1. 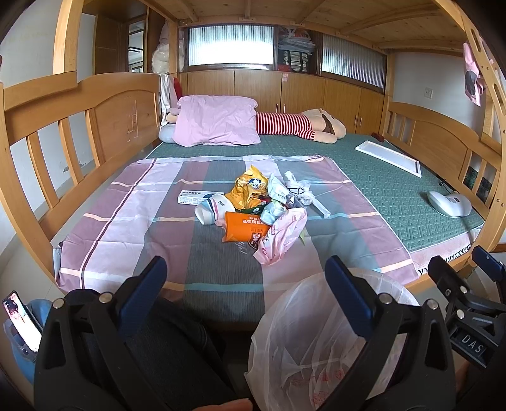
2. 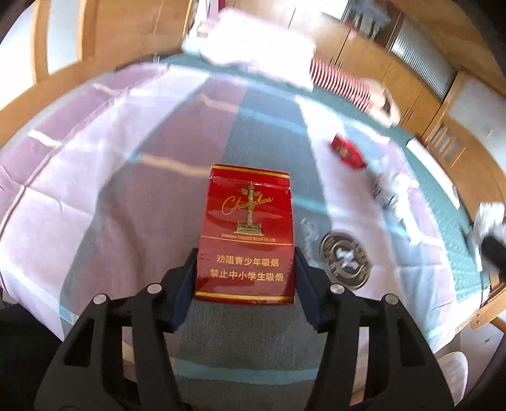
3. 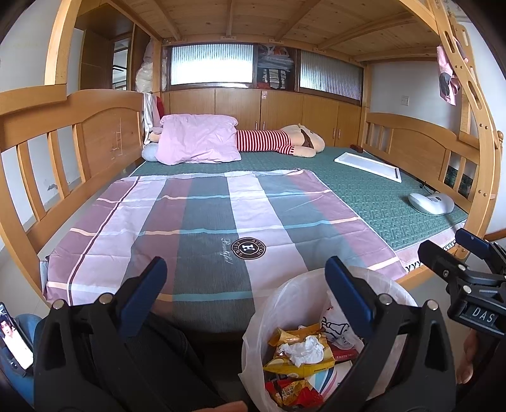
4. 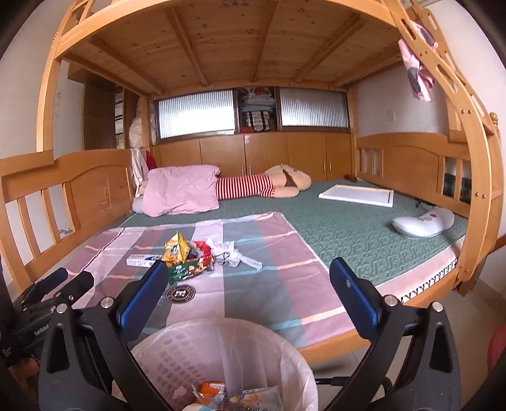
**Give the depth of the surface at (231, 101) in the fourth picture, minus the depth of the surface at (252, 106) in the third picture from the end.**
121.2 cm

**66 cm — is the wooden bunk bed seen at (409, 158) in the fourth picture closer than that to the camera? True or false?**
false

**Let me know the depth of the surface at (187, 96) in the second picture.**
36.7 cm

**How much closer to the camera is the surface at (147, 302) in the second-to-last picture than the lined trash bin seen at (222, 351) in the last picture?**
18.8 cm

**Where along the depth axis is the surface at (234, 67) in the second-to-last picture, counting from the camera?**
139.9 cm

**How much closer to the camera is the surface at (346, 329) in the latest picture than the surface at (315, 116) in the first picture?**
92.1 cm

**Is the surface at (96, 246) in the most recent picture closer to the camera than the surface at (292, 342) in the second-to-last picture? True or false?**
false

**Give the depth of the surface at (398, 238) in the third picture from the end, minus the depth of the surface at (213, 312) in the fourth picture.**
-12.6 cm

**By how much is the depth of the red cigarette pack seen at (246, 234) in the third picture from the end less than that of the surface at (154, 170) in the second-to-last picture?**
85.0 cm

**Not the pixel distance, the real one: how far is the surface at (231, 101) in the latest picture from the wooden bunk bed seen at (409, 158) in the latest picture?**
155.7 cm

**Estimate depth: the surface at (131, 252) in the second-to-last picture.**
41.5 cm

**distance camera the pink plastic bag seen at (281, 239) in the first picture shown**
38.9 cm

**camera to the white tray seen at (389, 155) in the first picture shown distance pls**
108.0 cm

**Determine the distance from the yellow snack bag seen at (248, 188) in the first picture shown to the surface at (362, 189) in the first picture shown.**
49.1 cm

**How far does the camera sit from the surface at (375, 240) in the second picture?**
24.3 cm

